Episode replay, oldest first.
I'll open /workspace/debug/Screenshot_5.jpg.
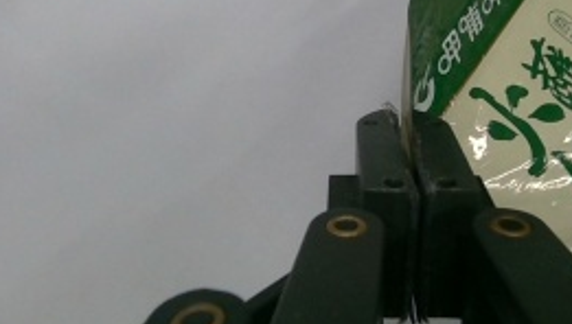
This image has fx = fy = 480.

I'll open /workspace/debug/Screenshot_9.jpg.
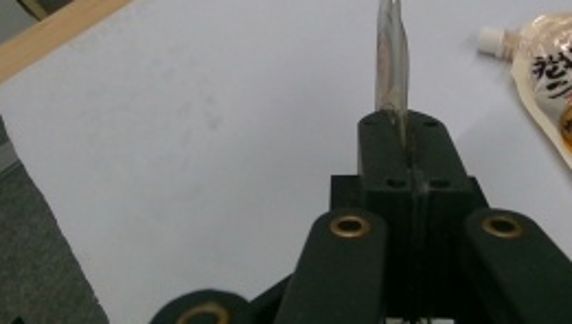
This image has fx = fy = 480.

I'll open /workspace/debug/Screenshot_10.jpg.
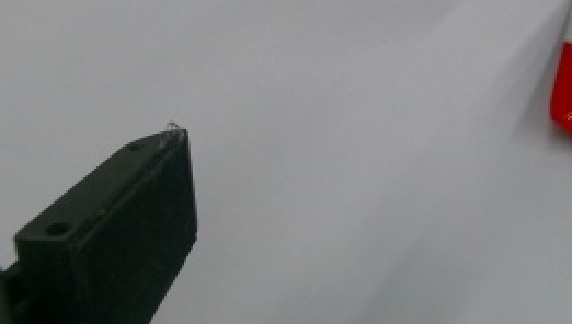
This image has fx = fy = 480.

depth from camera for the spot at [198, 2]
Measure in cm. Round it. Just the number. 31
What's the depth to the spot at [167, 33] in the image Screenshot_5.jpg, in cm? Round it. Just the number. 16
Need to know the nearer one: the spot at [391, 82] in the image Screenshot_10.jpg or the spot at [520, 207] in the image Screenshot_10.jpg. spot at [520, 207] in the image Screenshot_10.jpg
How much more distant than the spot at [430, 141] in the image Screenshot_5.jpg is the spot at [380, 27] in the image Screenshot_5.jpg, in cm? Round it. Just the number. 6
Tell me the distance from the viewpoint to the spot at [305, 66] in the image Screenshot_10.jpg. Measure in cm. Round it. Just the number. 25
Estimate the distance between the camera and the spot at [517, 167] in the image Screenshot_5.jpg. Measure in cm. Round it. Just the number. 12
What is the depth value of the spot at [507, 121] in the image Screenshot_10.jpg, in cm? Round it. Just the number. 21
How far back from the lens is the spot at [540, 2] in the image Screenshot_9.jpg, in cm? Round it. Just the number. 33
